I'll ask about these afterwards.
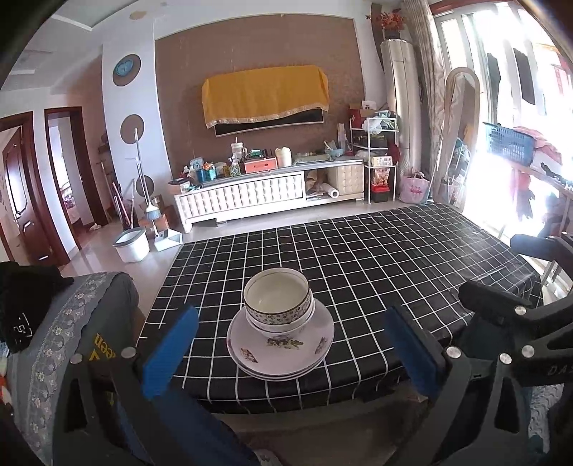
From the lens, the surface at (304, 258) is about 573 millimeters away.
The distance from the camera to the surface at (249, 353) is 307 millimeters.
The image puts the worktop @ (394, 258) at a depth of 521 millimeters.
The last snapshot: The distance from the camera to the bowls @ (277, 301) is 304 millimeters.
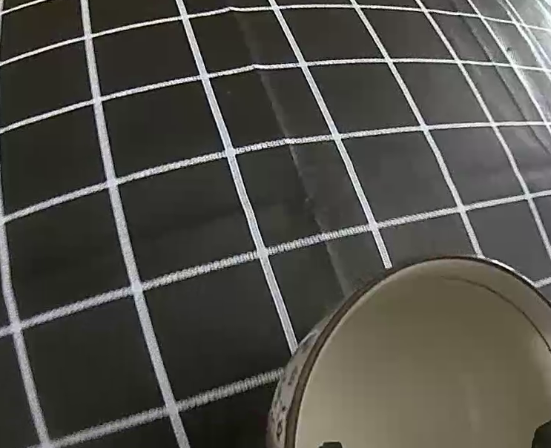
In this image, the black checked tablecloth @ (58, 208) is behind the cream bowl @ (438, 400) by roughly 42 millimeters.
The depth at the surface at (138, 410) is 137 millimeters.
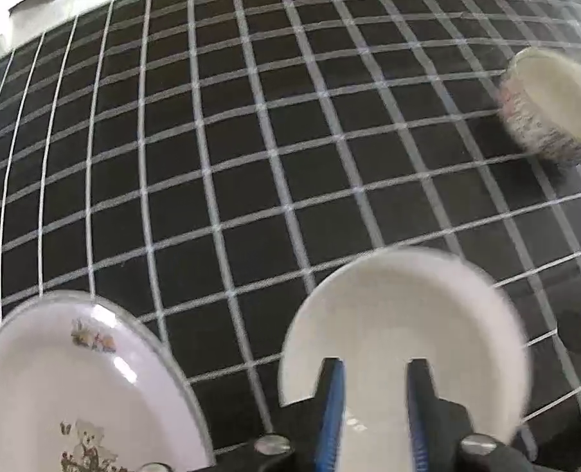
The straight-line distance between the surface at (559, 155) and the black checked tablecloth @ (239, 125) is 232 millimeters.
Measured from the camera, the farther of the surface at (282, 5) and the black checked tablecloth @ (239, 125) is the surface at (282, 5).
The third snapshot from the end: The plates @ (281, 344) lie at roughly 327 millimeters from the camera.
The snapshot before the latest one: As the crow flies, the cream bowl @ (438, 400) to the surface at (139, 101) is 162 millimeters.
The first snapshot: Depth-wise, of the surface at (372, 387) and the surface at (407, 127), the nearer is the surface at (372, 387).
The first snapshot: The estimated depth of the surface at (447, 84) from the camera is 1244 millimeters.
